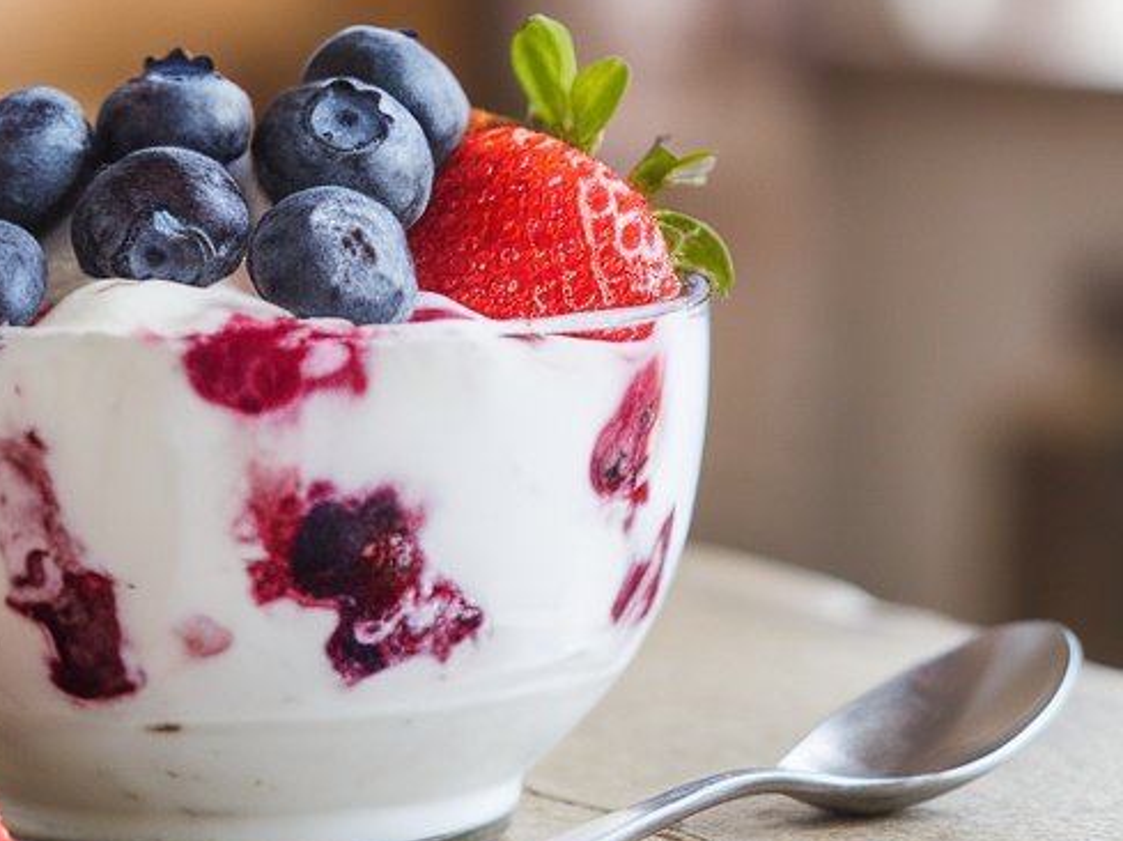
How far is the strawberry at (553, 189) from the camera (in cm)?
75.3
